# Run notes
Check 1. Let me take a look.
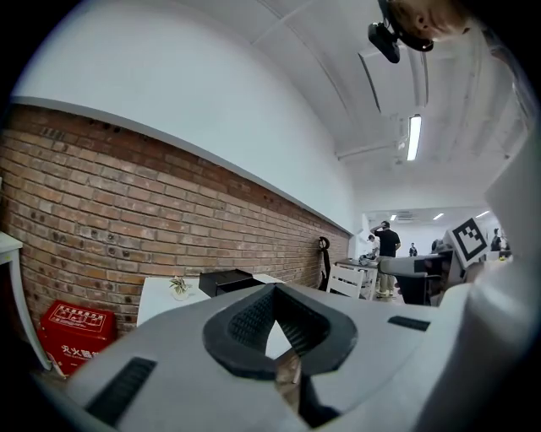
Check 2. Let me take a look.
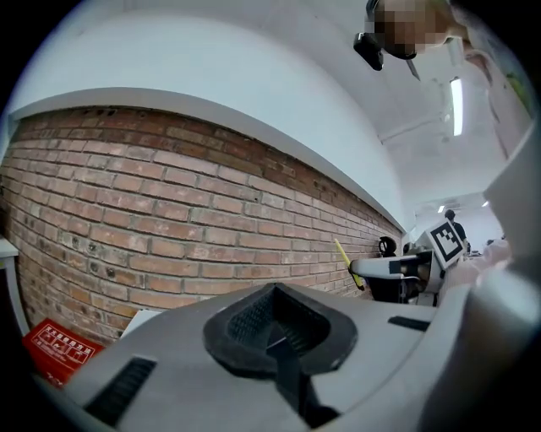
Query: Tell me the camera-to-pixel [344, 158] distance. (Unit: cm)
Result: 66 cm
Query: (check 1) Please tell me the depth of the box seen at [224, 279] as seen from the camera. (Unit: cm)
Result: 54 cm
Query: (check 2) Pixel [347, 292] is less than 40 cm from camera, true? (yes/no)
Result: No
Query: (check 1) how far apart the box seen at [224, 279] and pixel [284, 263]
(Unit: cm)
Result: 74 cm
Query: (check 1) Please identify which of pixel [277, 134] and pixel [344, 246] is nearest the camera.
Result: Pixel [277, 134]
